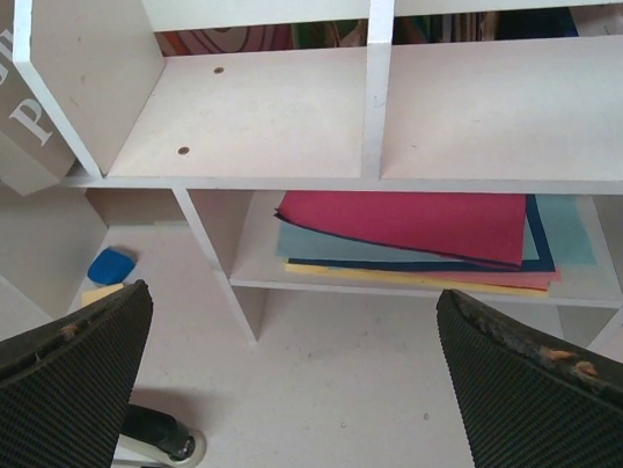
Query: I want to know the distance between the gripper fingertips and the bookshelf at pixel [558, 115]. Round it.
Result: Approximately 9 in
